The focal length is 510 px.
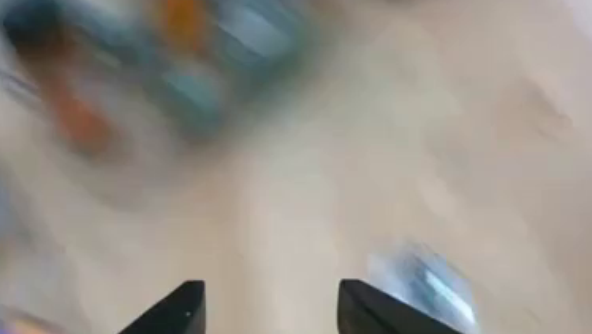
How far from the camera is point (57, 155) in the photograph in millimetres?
357

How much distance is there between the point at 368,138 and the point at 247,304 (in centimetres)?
14.0

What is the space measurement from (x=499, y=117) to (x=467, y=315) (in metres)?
0.144

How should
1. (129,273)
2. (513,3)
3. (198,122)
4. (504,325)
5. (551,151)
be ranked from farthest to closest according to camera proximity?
(513,3)
(198,122)
(551,151)
(129,273)
(504,325)

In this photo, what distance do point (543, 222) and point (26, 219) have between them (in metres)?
0.312

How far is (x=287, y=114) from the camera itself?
36.6 centimetres

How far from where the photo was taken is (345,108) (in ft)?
1.202

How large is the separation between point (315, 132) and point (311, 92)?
4.0 cm

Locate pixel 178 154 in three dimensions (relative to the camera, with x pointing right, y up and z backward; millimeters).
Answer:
(-82, 9, -348)

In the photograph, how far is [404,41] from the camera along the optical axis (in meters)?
0.411

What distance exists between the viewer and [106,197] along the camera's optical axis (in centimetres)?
32.6

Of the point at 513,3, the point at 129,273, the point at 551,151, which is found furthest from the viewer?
the point at 513,3

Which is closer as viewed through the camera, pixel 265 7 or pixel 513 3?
pixel 265 7

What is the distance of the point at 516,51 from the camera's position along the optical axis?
0.393 m

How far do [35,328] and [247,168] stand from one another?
0.161m

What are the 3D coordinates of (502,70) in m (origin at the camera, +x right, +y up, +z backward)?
(0.139, 0.065, -0.381)

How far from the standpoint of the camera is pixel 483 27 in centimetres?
41.5

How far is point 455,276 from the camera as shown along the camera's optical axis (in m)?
0.274

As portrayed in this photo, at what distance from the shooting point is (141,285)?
279 millimetres

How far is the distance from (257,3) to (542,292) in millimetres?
235

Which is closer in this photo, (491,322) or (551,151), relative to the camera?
(491,322)

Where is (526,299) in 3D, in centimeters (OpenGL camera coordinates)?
(11.2, -6.6, -26.3)

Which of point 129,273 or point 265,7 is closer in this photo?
point 129,273
